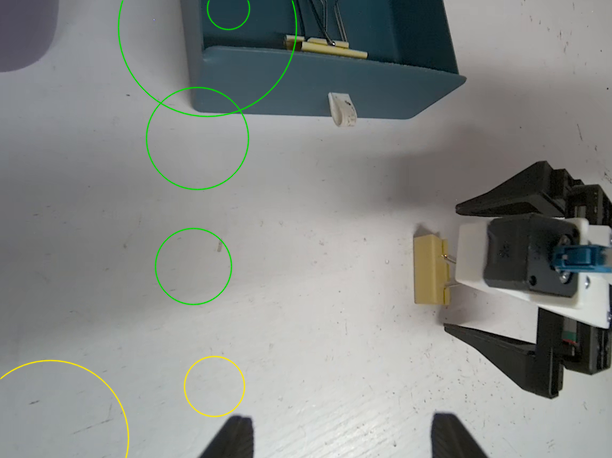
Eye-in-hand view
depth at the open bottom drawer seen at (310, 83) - 9 inches.
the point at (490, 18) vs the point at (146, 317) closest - The point at (146, 317).
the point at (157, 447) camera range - 8 inches.
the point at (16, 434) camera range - 7 inches.
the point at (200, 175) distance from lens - 9 inches.
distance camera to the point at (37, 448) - 7 inches.
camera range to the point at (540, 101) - 16 inches.
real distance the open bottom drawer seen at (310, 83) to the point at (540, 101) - 13 inches.
